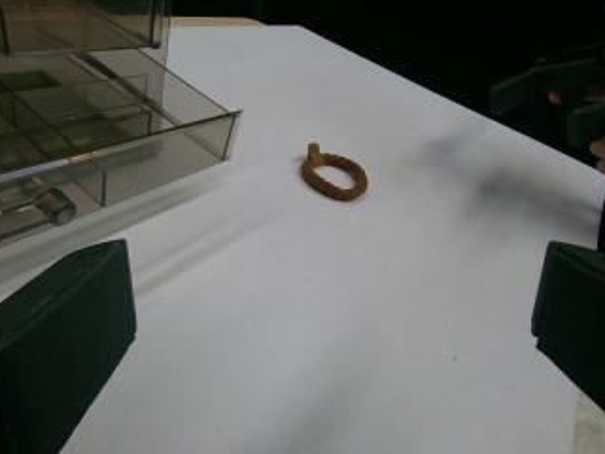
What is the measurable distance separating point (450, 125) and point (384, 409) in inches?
15.63

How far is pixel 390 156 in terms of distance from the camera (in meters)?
0.375

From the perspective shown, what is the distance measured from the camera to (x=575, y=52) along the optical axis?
1.145ft

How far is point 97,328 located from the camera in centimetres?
7.6

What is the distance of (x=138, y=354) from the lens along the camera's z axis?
163mm

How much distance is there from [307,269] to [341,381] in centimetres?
6.7

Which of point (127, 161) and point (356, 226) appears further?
point (356, 226)

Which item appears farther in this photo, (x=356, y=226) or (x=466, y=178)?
(x=466, y=178)

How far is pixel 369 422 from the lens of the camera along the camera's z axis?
168mm

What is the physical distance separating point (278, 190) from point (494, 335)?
0.522 ft

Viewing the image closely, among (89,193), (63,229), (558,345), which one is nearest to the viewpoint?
(558,345)

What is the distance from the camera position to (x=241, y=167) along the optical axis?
290mm

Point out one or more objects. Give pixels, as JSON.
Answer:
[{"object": "smoky clear plastic drawer box", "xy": [38, 114]}, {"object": "brown braided ring", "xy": [331, 174]}]

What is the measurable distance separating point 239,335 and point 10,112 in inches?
6.13

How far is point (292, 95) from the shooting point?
0.419 meters

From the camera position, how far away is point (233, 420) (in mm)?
153

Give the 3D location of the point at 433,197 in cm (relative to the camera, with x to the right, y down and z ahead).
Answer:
(10.8, -2.4, 33.8)

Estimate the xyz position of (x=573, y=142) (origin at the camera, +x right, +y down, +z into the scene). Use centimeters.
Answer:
(18.2, -5.6, 27.5)
